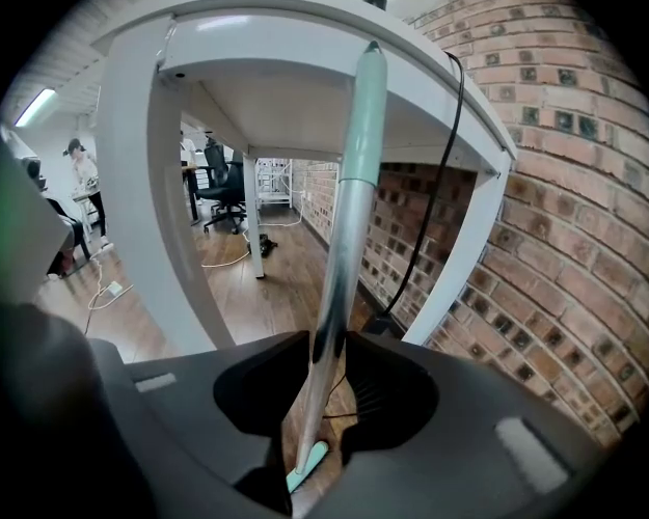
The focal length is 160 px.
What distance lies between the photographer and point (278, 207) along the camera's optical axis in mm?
2690

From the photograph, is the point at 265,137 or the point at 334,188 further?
the point at 334,188

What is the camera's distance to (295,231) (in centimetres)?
170.4

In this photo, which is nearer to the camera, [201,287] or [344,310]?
[344,310]

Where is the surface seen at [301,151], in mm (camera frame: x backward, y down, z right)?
(-678, -536, -115)

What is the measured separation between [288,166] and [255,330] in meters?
2.602

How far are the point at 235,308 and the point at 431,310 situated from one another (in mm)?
825

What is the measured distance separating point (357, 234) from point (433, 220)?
1.590 feet

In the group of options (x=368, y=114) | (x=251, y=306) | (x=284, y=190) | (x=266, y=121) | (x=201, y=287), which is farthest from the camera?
(x=284, y=190)

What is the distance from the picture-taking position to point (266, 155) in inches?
25.30

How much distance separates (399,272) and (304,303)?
1.600 feet

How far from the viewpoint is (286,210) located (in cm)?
251.7

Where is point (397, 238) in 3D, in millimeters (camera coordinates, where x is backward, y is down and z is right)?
(-584, -84, 288)

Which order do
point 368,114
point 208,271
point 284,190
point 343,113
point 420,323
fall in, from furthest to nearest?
1. point 284,190
2. point 208,271
3. point 420,323
4. point 343,113
5. point 368,114

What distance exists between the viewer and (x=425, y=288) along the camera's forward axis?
1.587ft

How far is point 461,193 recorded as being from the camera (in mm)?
323

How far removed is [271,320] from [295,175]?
225.8 centimetres

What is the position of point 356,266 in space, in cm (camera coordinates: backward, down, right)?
(-8.6, 0.4, 1.8)

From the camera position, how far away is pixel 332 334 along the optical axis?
0.300ft

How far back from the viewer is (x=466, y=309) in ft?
1.124

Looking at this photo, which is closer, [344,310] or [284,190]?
[344,310]

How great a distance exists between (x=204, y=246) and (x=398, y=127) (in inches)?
63.72

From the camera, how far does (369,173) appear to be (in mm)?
72
